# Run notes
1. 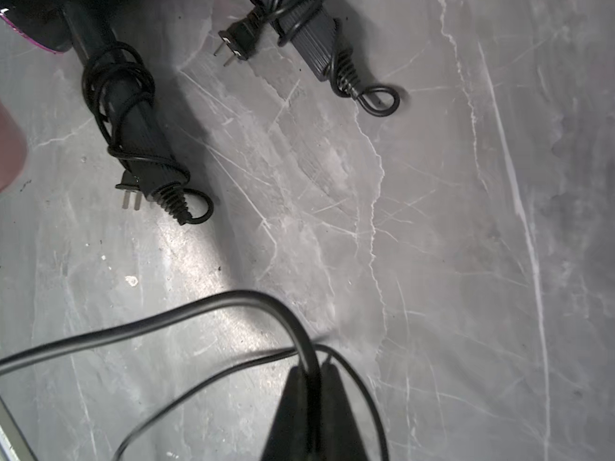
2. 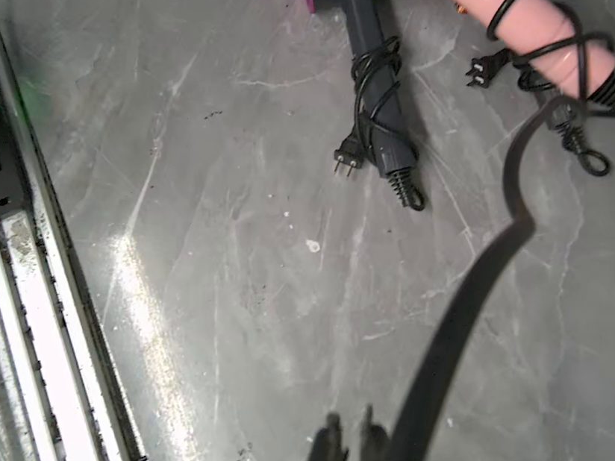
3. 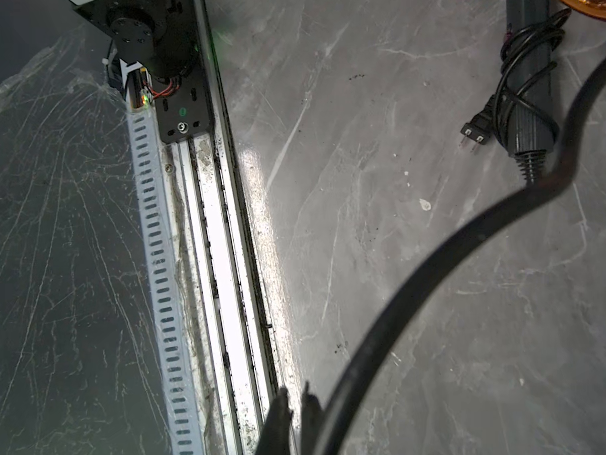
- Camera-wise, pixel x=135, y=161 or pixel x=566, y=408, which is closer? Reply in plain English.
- Comparing pixel x=135, y=161 and pixel x=566, y=408, the smaller distance from the camera belongs to pixel x=566, y=408.
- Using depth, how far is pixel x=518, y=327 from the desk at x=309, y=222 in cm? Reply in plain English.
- Measured in 3D, the distance from pixel x=518, y=327 to the desk at x=309, y=222 is 22 centimeters.
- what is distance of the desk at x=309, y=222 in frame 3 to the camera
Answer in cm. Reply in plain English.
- The camera sees the desk at x=309, y=222 in frame 3 at a depth of 38 centimeters.
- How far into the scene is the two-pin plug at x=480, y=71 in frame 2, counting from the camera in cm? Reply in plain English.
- The two-pin plug at x=480, y=71 in frame 2 appears at a camera distance of 45 centimeters.
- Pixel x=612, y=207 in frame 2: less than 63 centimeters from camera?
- yes
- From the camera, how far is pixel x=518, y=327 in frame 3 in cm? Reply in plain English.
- Along the camera's viewing axis, pixel x=518, y=327 in frame 3 is 33 centimeters out.
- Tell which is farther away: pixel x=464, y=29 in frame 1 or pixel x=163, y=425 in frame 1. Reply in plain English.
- Between pixel x=464, y=29 in frame 1 and pixel x=163, y=425 in frame 1, the greater distance from the camera belongs to pixel x=163, y=425 in frame 1.
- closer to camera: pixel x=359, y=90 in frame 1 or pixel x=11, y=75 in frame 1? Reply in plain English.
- Looking at pixel x=359, y=90 in frame 1 and pixel x=11, y=75 in frame 1, the camera sits closer to pixel x=359, y=90 in frame 1.
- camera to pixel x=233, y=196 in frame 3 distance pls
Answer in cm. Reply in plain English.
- Relative to the camera, pixel x=233, y=196 in frame 3 sits at a depth of 40 centimeters.
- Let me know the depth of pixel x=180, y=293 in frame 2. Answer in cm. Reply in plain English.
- Pixel x=180, y=293 in frame 2 sits 46 centimeters from the camera.
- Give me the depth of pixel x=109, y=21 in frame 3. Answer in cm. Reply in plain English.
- Pixel x=109, y=21 in frame 3 lies at roughly 29 centimeters from the camera.
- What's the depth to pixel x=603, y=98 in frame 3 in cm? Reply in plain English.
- The distance from the camera to pixel x=603, y=98 in frame 3 is 33 centimeters.
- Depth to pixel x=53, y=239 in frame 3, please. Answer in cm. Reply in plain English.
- Pixel x=53, y=239 in frame 3 sits 45 centimeters from the camera.
